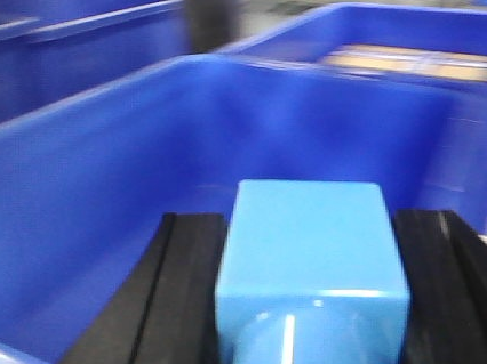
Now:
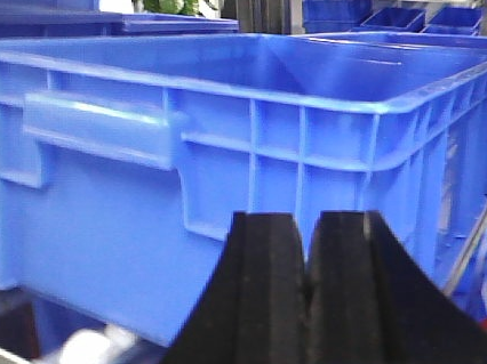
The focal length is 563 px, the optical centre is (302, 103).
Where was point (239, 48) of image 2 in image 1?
[173, 80]
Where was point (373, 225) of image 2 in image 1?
on the gripper
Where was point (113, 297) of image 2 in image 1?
out of view
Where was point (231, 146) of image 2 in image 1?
out of view
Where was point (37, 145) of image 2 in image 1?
out of view
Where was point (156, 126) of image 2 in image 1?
out of view
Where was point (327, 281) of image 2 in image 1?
on the gripper
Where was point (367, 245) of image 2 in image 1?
on the gripper
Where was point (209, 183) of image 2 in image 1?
out of view
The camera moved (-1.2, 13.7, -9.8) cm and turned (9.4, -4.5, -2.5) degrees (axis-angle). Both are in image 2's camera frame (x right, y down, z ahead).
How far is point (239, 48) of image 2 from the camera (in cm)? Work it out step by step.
In image 1: (173, 80)
Lens distortion: small
With the camera's turn undone = (173, 80) rotated by (-9.4, 4.5, 2.5) degrees = (217, 168)
Disparity in y = 168 - 48 = 120 px
Pixels from centre = 168 - 103 = 65 px
Depth = (focal length × move down - pixels from centre × move ahead) / disparity = (563 × 13.7 - 65 × (-9.8)) / 120 = (7713.1 - (-637)) / 120 = 8350.1 / 120 = 69.6 cm
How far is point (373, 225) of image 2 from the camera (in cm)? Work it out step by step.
In image 1: it moves with the camera, so can't triangulate
Depth ≈ 11.1 cm
